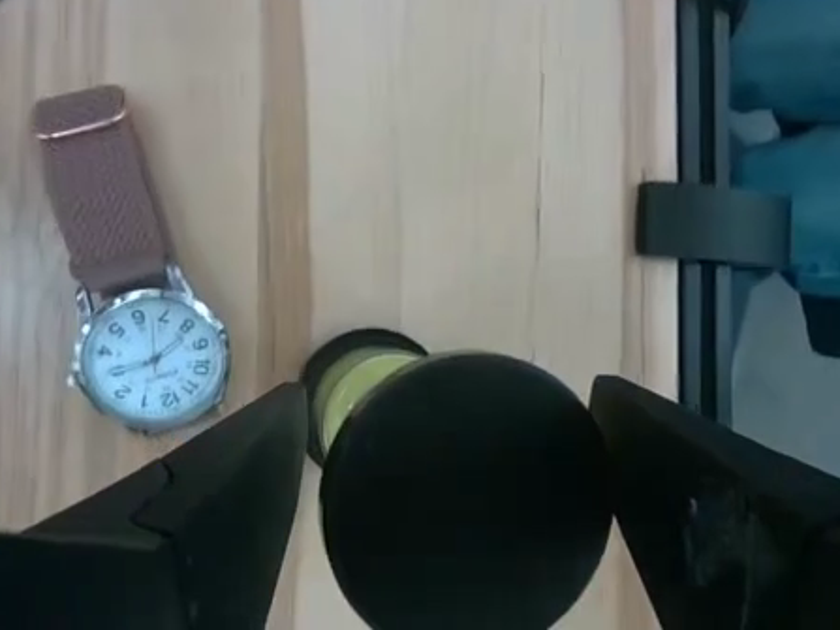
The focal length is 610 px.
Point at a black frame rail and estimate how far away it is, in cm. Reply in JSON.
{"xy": [698, 177], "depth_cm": 21.4}
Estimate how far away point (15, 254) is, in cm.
16.7
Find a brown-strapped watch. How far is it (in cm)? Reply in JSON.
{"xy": [134, 311], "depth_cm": 15.6}
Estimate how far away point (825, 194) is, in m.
0.24
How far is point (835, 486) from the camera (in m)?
0.07
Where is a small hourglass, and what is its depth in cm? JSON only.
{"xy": [465, 489], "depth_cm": 8.6}
